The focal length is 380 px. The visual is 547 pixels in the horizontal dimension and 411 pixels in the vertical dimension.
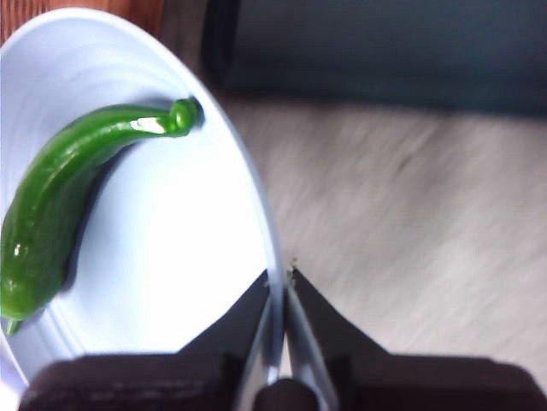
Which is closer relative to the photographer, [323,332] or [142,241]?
[323,332]

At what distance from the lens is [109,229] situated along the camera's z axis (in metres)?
0.19

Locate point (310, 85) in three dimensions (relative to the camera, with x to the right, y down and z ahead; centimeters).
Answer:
(1.8, -7.2, 23.4)

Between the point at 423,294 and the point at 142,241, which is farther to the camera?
the point at 423,294

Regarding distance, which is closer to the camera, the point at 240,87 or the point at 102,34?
the point at 102,34

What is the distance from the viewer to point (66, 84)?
17.6 cm

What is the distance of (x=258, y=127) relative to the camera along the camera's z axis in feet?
0.84

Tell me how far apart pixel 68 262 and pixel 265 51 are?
0.559 feet

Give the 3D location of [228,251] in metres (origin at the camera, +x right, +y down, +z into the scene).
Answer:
(-0.021, 0.019, 0.153)

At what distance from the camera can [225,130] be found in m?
0.12

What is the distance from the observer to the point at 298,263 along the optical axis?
0.797 ft

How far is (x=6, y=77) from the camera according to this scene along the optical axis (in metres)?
0.17

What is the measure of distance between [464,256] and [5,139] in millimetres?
240

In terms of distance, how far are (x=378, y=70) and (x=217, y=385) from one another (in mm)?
198

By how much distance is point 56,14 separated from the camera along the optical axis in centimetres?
14.9

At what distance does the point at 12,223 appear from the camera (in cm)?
17.5

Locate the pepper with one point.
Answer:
(64, 201)

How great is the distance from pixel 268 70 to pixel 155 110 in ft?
0.38
